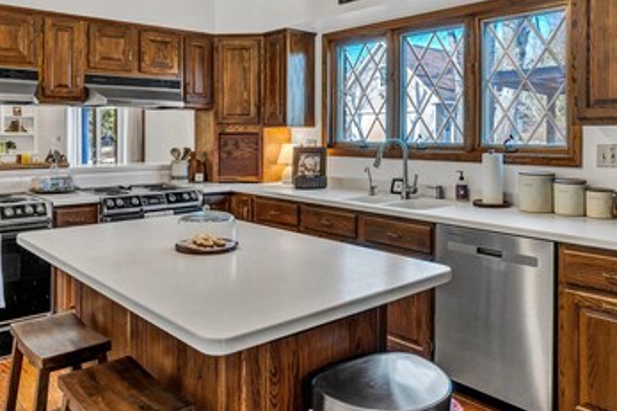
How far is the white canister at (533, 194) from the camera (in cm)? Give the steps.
Edges: (535, 171), (535, 213)
Real span ≈ 23.0 cm
Span in the image = 213 − 171 = 42 px
Focal length ≈ 550 px
Depth = focal length × real span ÷ span in the image = 550 × 23.0 ÷ 42 = 301.2 cm
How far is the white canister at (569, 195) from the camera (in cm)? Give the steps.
Edges: (569, 177), (569, 216)
Real span ≈ 20.4 cm
Span in the image = 216 − 177 = 39 px
Depth = focal length × real span ÷ span in the image = 550 × 20.4 ÷ 39 = 287.7 cm
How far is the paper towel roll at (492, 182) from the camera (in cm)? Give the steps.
Edges: (492, 151), (492, 206)
Real span ≈ 32.8 cm
Span in the image = 206 − 151 = 55 px
Depth = focal length × real span ÷ span in the image = 550 × 32.8 ÷ 55 = 328.0 cm
